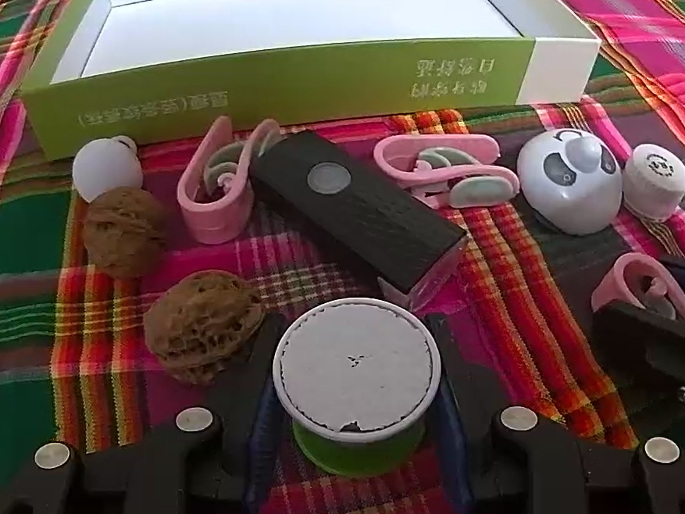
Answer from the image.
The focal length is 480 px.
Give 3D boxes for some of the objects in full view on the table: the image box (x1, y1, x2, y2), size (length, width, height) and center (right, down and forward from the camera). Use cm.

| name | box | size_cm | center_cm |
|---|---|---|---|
| brown walnut | [84, 187, 167, 280] | [2.5, 2.3, 2.1] | [-6.5, -0.4, 13.6] |

